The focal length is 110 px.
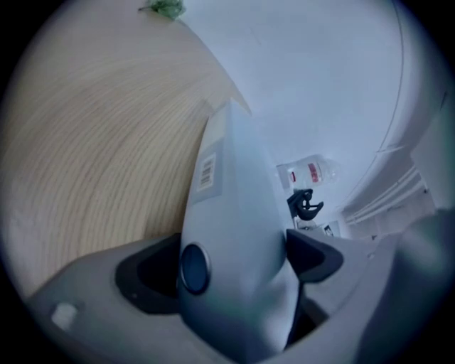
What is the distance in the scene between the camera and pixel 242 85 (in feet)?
1.68

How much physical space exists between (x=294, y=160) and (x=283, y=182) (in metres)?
0.27

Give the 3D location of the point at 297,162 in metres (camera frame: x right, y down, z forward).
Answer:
(0.738, -0.202, 1.067)

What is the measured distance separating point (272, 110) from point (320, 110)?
0.38m

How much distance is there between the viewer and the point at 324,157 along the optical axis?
963 millimetres

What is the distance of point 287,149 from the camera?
0.92m

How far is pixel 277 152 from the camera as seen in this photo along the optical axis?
976 millimetres

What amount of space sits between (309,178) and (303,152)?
291 mm

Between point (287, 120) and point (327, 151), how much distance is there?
64.0cm

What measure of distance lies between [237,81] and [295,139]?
26.10 inches

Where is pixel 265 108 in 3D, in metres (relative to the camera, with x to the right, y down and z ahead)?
(0.237, -0.497, 0.630)

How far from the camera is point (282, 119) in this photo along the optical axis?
0.68 m

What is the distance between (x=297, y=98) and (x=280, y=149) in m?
0.47

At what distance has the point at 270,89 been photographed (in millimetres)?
520

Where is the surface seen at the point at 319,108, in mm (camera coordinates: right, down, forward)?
(647, -528, 558)

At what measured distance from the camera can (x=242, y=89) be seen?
53.3 cm

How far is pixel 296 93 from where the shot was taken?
0.51m

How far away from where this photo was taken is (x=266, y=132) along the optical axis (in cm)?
79.2
